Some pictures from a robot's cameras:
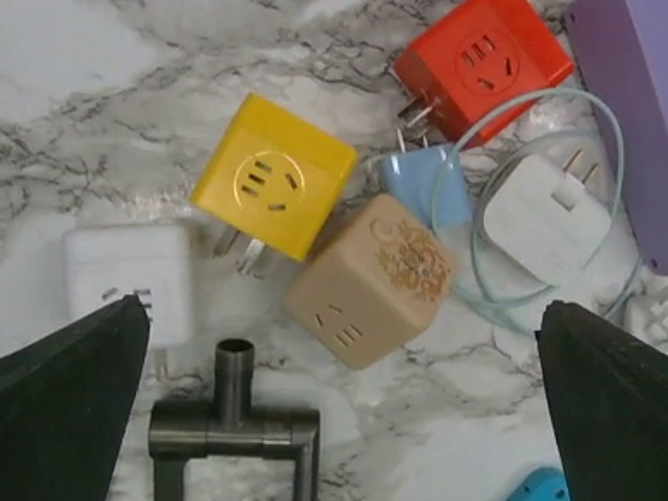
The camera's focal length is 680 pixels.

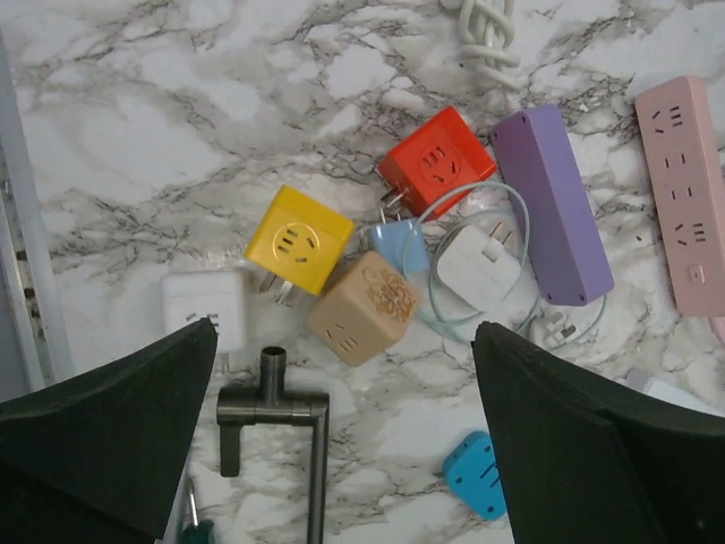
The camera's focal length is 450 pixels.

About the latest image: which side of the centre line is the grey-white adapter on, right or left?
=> right
